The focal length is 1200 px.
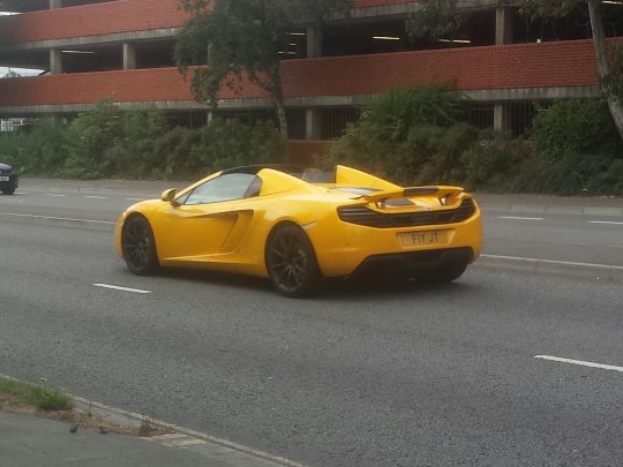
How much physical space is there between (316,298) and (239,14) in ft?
85.2

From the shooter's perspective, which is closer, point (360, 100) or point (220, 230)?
point (220, 230)

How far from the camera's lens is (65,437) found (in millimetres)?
6401

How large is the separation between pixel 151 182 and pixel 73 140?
6.30m

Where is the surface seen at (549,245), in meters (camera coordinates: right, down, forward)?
(3.20, 0.15, 16.13)

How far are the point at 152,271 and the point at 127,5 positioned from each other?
35.6 m

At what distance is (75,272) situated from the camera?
1461 centimetres

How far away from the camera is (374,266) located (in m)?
11.6

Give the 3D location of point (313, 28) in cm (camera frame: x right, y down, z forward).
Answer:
(6, -675, 3945)

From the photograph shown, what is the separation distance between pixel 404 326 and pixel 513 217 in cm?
1427

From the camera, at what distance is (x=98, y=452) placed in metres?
6.08

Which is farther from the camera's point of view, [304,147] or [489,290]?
[304,147]

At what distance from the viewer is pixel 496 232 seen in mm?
19411

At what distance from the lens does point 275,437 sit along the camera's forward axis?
279 inches

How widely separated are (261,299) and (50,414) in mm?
5310

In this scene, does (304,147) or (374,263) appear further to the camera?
(304,147)

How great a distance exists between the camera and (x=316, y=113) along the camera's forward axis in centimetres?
4109

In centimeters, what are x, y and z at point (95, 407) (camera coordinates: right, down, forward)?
(-134, 108, 741)

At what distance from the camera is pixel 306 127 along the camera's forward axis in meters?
41.7

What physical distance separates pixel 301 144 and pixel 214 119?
3.70 metres

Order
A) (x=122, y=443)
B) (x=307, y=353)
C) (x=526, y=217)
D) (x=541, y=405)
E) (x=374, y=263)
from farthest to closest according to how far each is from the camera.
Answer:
(x=526, y=217)
(x=374, y=263)
(x=307, y=353)
(x=541, y=405)
(x=122, y=443)

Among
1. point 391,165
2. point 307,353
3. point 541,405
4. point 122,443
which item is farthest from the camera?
point 391,165

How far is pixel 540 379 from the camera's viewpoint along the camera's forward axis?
8.26m
